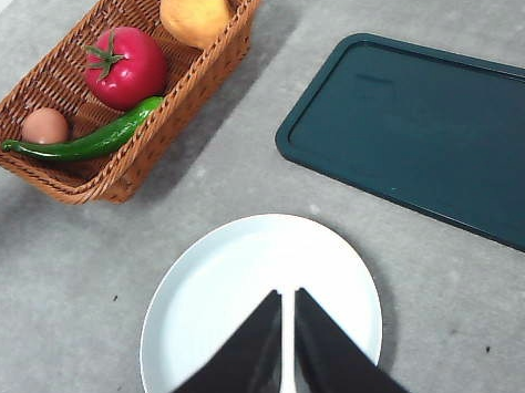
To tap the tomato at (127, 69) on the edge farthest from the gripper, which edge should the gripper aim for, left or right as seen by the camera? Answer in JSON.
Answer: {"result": "left"}
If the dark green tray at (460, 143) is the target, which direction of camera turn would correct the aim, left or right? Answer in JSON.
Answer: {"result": "right"}
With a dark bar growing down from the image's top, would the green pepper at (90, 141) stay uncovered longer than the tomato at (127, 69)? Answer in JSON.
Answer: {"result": "yes"}
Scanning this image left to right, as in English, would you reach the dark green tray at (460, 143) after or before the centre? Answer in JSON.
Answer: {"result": "after"}
